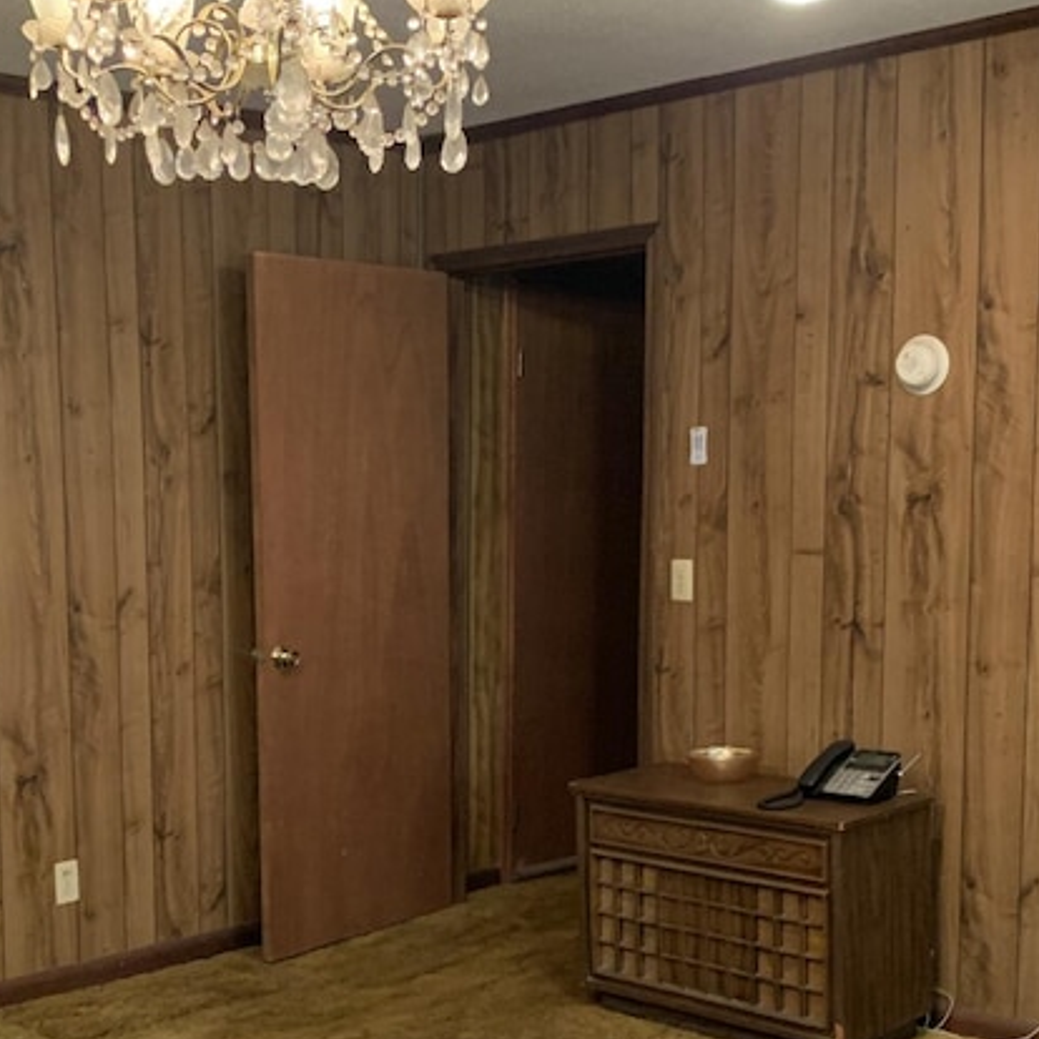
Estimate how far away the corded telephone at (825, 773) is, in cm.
420.3
